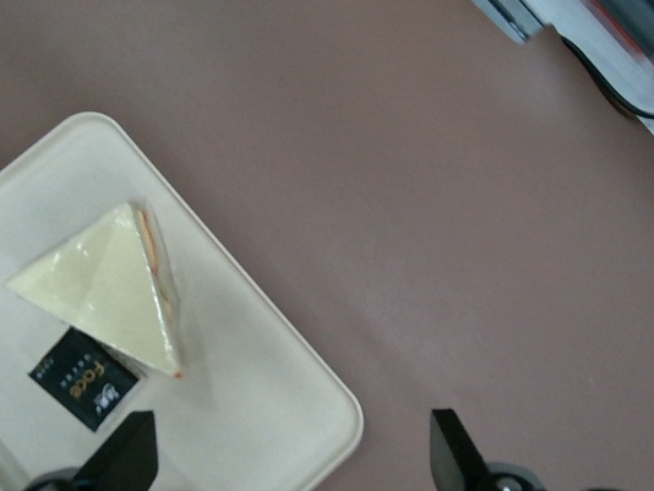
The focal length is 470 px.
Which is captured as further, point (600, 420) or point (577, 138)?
point (577, 138)

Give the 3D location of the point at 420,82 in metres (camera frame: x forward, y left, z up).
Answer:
(0.444, -0.088, 0.153)

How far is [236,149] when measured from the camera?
0.430m

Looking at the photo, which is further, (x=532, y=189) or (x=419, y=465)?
(x=532, y=189)

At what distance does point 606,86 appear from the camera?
0.441 meters

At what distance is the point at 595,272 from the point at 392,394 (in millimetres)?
215

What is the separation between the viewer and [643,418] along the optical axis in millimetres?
408

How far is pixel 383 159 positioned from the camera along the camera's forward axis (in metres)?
0.433

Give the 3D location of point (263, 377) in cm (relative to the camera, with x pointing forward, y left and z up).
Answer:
(40.2, 5.4, -11.3)

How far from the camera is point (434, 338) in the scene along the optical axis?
41.3cm

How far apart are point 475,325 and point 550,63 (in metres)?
0.261

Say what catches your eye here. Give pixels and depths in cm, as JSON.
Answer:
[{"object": "tray", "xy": [262, 387], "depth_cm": 40.1}]

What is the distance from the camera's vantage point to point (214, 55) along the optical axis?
44.2 centimetres

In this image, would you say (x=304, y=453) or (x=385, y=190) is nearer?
(x=304, y=453)

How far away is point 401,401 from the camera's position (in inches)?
15.92

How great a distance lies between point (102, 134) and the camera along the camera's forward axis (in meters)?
0.426

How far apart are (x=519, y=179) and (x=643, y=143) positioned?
12.6 cm

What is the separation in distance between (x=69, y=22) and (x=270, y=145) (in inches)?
8.81
